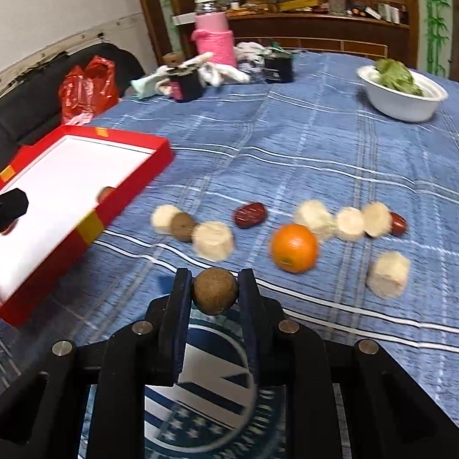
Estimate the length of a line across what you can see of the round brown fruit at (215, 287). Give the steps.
True size: about 2.2 cm
Endpoints: (215, 267), (215, 315)
Apparent size = 315 - 267 = 48 px
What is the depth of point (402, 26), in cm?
69.5
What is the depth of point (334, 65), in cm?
47.5
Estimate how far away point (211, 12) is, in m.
0.450
